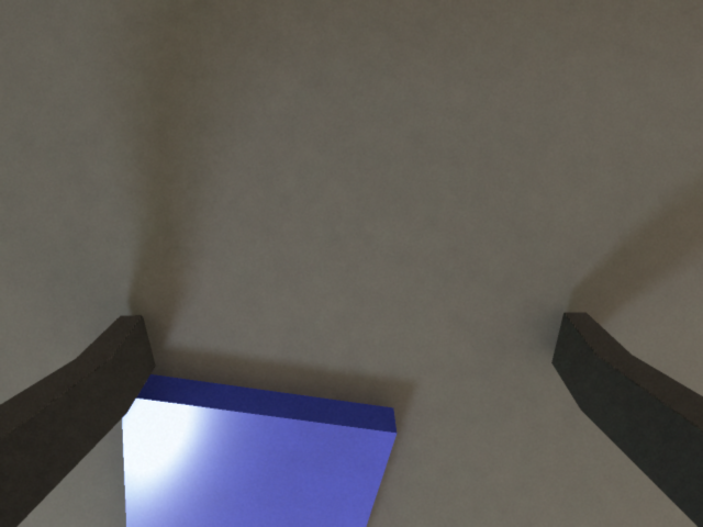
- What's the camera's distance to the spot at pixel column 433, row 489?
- 13.9 cm
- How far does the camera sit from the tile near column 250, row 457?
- 11.9 cm
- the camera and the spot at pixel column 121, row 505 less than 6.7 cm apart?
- No
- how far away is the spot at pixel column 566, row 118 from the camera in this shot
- 9.0 cm
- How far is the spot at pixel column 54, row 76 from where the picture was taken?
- 8.5 cm
